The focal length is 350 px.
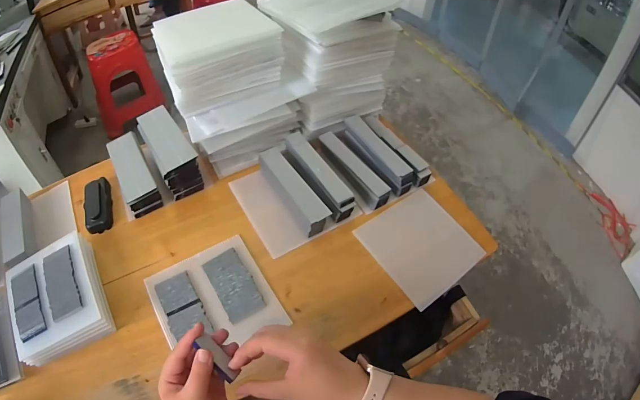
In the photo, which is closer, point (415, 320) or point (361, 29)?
point (361, 29)

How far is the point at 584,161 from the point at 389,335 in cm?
210.5

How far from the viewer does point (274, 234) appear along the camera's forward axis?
506 millimetres

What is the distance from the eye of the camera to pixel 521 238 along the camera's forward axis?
146.6 cm

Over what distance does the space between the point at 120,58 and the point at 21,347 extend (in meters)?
1.66

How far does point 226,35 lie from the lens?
408mm

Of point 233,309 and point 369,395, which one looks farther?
point 233,309

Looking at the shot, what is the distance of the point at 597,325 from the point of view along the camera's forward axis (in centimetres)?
115.5

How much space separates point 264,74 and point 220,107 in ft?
0.27

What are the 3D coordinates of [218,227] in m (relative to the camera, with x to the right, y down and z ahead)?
(-0.154, 0.043, 0.509)

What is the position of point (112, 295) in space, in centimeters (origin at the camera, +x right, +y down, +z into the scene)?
(-30.3, 14.0, 42.5)

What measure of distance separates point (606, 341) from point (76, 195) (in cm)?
201.2

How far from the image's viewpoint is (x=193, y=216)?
520mm

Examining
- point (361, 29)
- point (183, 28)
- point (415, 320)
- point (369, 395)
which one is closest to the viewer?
point (369, 395)

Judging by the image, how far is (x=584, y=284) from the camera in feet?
4.32

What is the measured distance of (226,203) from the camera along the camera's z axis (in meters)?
0.54

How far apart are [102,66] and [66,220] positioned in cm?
130.3

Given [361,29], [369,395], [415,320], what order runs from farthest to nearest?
1. [415,320]
2. [361,29]
3. [369,395]

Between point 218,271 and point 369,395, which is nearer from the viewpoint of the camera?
point 369,395

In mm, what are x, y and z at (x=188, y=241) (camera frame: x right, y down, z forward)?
(-197, 62, 490)

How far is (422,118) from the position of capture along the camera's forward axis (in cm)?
194.0

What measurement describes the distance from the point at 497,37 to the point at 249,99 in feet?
7.05

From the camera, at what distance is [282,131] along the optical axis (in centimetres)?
58.5
